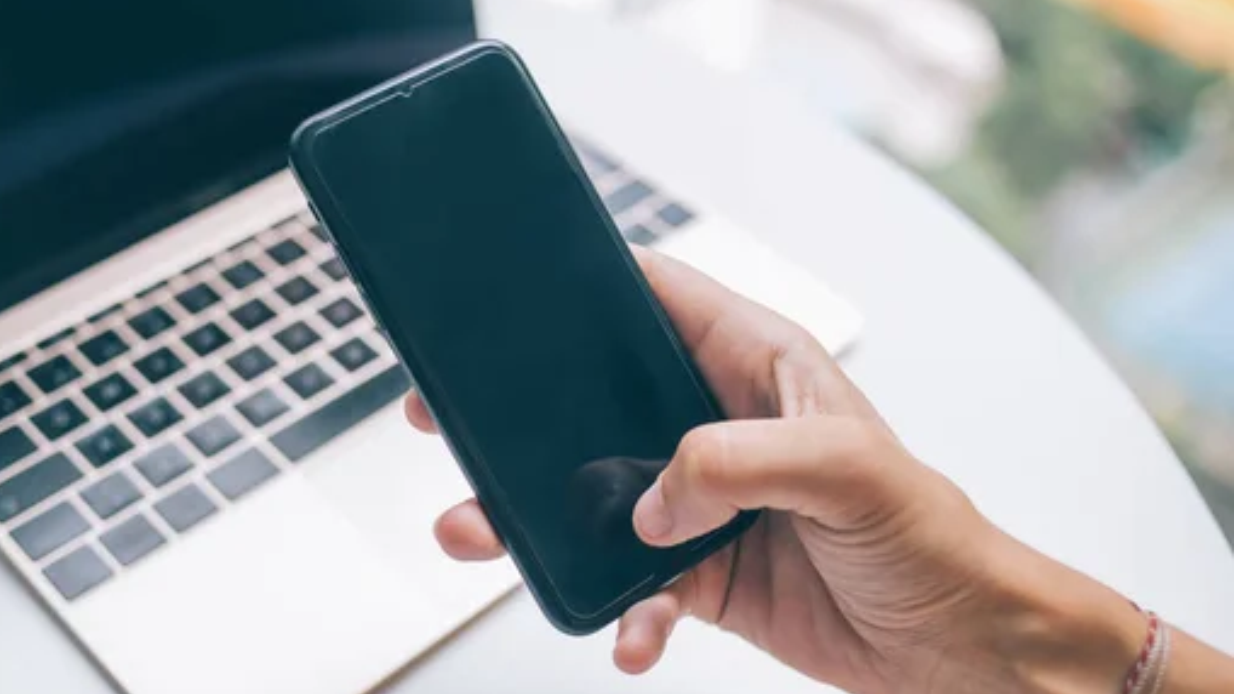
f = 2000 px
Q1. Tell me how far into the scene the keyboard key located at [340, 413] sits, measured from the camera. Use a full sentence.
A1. The distance between the camera and the keyboard key located at [340, 413] comes out to 0.608 meters.

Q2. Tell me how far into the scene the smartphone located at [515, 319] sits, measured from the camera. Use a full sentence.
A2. The distance between the camera and the smartphone located at [515, 319] comes out to 0.554 meters.

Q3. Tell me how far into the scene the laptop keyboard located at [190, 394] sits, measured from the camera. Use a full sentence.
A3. The distance between the camera and the laptop keyboard located at [190, 394] comes out to 0.606 meters.

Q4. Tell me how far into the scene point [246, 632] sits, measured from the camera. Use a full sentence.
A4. The distance between the camera and point [246, 632] comes out to 0.554 meters.

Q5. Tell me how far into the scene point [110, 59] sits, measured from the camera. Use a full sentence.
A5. The distance between the camera and point [110, 59] comes out to 0.601 meters.

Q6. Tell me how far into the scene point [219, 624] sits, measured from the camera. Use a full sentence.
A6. The distance between the camera and point [219, 624] comes out to 0.554 meters.

